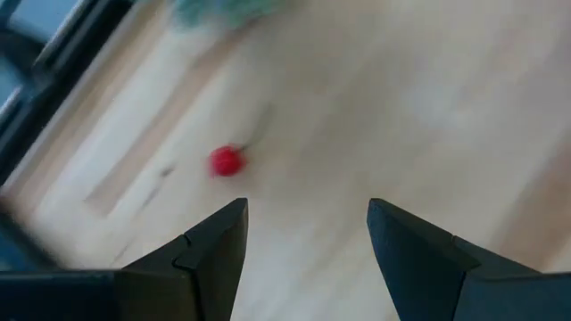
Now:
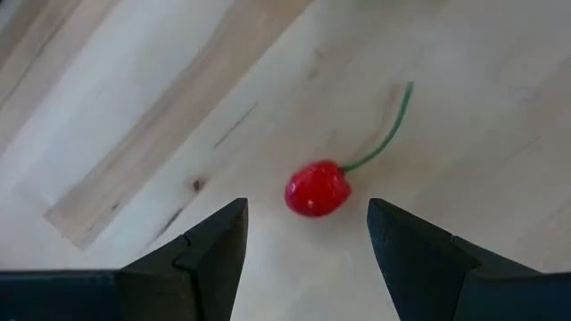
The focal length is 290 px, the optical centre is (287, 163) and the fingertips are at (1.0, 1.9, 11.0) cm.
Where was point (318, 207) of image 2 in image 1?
[228, 170]
